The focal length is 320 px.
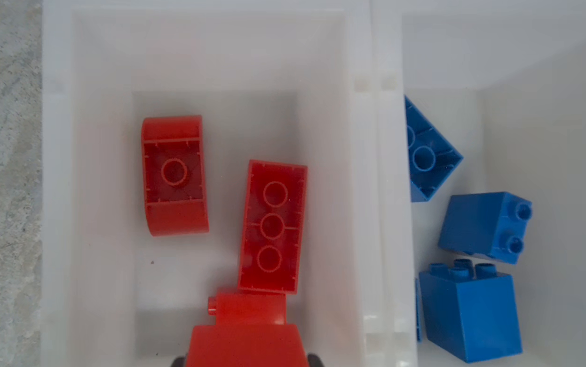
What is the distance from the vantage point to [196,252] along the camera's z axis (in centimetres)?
18.1

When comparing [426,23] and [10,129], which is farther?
[10,129]

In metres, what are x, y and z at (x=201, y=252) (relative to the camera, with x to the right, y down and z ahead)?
(-0.055, 0.038, 0.181)

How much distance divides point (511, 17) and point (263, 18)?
0.10m

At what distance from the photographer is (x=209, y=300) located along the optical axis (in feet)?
0.56

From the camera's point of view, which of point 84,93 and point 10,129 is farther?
point 10,129

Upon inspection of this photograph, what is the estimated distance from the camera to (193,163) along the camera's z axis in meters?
0.17

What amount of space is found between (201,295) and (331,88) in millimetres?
127

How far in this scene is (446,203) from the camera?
0.22 meters

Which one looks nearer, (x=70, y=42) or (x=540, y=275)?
(x=70, y=42)

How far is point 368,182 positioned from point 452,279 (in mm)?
96

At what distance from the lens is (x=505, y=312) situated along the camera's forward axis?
0.18m

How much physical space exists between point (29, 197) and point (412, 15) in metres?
0.21

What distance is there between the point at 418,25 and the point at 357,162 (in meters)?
0.06

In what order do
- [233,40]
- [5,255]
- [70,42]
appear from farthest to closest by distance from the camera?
1. [5,255]
2. [233,40]
3. [70,42]

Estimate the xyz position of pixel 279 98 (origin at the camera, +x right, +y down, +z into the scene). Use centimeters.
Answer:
(-1.0, -4.8, 19.4)

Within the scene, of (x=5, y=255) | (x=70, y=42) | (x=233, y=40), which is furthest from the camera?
(x=5, y=255)

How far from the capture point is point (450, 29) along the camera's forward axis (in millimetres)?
145

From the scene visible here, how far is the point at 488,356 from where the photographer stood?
0.18 m

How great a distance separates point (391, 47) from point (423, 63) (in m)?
0.06

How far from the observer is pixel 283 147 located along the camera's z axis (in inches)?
7.67

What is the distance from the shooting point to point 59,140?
3.99 inches

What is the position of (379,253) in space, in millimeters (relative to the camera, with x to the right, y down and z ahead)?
(30, 24, 121)
